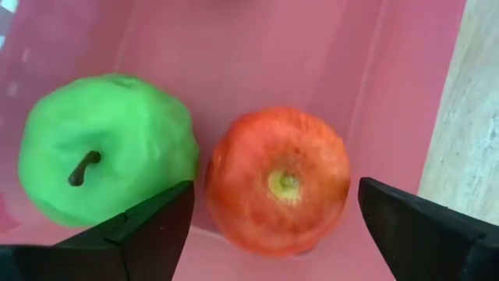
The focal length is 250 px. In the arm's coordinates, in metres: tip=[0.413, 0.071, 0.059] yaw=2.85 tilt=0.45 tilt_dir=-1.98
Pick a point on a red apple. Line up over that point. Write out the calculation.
Red apple: pixel (277, 179)
Spot straight below the gripper: (274, 187)
Error right in the image ≈ 0.000 m
Error up in the image ≈ 0.004 m
Image right, in the arm's axes = (cos(yaw), sin(yaw)) = (cos(2.85), sin(2.85)) = (-0.958, 0.287)
Image up, in the arm's axes = (-sin(yaw), cos(yaw)) = (-0.287, -0.958)
Move = error right * image right + error up * image up = 0.000 * (-0.958, 0.287) + 0.004 * (-0.287, -0.958) = (-0.001, -0.004) m
Target = tip + move = (0.413, 0.071) + (-0.001, -0.004) = (0.412, 0.067) m
Length of the move = sqrt((-0.001)^2 + (-0.004)^2) = 0.004 m
Already lined up (within 0.02 m)? 0.004 < 0.02, so yes
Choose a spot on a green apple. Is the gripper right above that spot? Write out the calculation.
Green apple: pixel (110, 148)
Spot straight below the gripper: (274, 187)
Error right in the image ≈ -0.064 m
Error up in the image ≈ 0.016 m
Image right, in the arm's axes = (cos(yaw), sin(yaw)) = (cos(2.85), sin(2.85)) = (-0.958, 0.287)
Image up, in the arm's axes = (-sin(yaw), cos(yaw)) = (-0.287, -0.958)
Move = error right * image right + error up * image up = -0.064 * (-0.958, 0.287) + 0.016 * (-0.287, -0.958) = (0.057, -0.034) m
Target = tip + move = (0.413, 0.071) + (0.057, -0.034) = (0.470, 0.037) m
Length of the move = sqrt(0.057^2 + (-0.034)^2) = 0.066 m
Lined up (within 0.02 m)? 0.066 >= 0.02, so no
